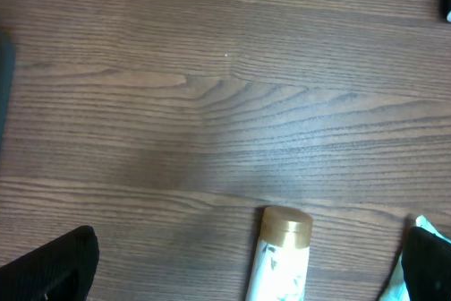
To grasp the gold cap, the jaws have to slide right.
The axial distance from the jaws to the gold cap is 13.0 cm.
